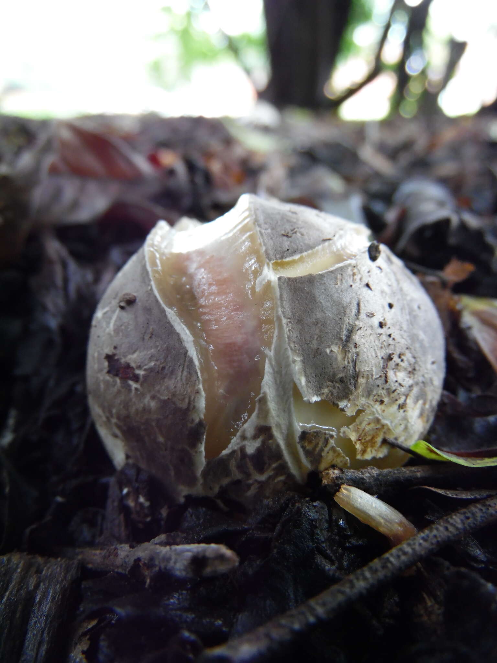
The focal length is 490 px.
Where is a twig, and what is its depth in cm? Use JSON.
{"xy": [158, 559], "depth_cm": 6.0}
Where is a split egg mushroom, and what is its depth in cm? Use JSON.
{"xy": [261, 353], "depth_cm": 6.5}
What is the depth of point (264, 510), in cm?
6.4
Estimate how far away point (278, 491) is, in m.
0.07
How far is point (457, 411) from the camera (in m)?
0.08
